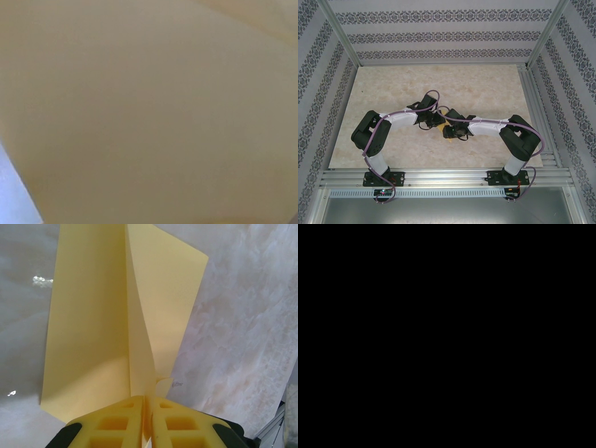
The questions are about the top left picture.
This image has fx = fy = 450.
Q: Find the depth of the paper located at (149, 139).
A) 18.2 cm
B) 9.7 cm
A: B
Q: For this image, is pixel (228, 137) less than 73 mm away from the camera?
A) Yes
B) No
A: B
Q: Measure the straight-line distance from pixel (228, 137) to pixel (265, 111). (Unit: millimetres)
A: 9 mm
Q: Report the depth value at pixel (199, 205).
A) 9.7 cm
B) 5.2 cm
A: A
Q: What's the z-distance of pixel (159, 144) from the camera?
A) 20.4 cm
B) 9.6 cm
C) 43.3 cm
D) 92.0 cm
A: B
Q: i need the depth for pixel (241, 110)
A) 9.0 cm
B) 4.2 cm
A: A
